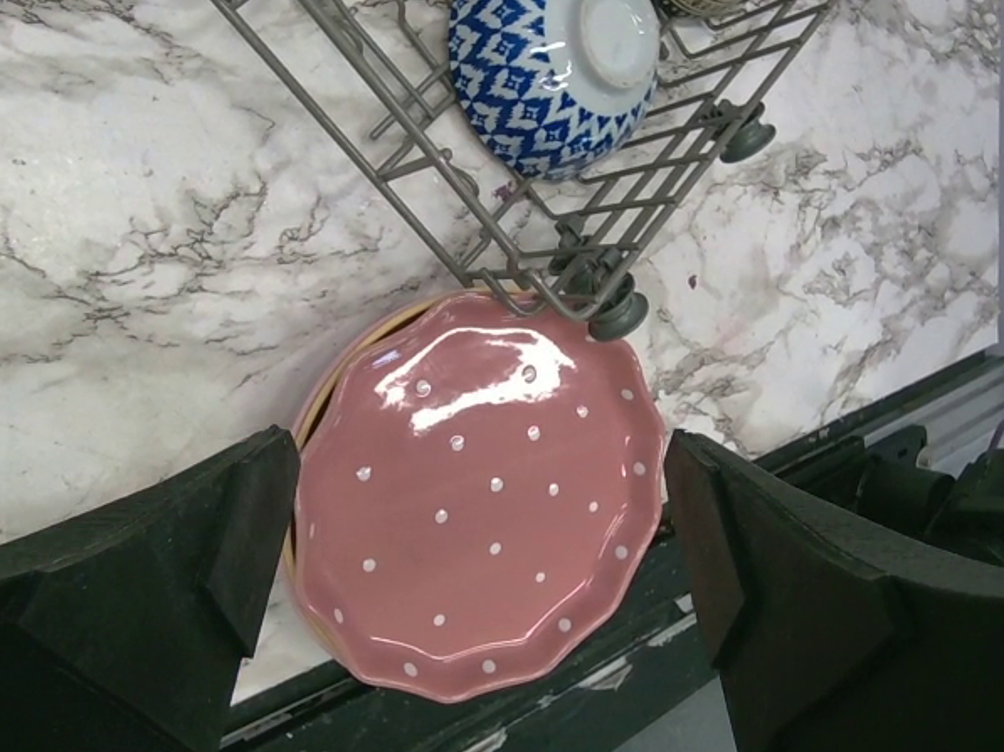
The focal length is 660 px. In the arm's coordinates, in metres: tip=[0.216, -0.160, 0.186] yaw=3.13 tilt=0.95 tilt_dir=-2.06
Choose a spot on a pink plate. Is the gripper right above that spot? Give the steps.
Pink plate: pixel (480, 492)
Where the gripper would land: (282, 384)
Gap right in the image ≈ 0.086 m
Gap up in the image ≈ -0.054 m
Image right, in the arm's axes = (cos(yaw), sin(yaw)) = (cos(3.13), sin(3.13)) = (-1.000, 0.012)
Image up, in the arm's axes = (-sin(yaw), cos(yaw)) = (-0.012, -1.000)
Move = gap right × image right + gap up × image up = 0.086 × (-1.000, 0.012) + (-0.054) × (-0.012, -1.000) = (-0.085, 0.055) m
Target = tip + move = (0.216, -0.160) + (-0.085, 0.055) = (0.131, -0.105) m
Distance to move = √((-0.085)² + 0.055²) = 0.101 m
Lined up (within 0.02 m)? 0.101 ≥ 0.02, so no
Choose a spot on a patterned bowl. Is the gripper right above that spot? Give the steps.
Patterned bowl: pixel (550, 29)
Where the gripper would land: (282, 384)
Gap right in the image ≈ 0.102 m
Gap up in the image ≈ 0.157 m
Image right, in the arm's axes = (cos(yaw), sin(yaw)) = (cos(3.13), sin(3.13)) = (-1.000, 0.012)
Image up, in the arm's axes = (-sin(yaw), cos(yaw)) = (-0.012, -1.000)
Move = gap right × image right + gap up × image up = 0.102 × (-1.000, 0.012) + 0.157 × (-0.012, -1.000) = (-0.104, -0.156) m
Target = tip + move = (0.216, -0.160) + (-0.104, -0.156) = (0.112, -0.316) m
Distance to move = √((-0.104)² + (-0.156)²) = 0.187 m
Lined up (within 0.02 m)? 0.187 ≥ 0.02, so no
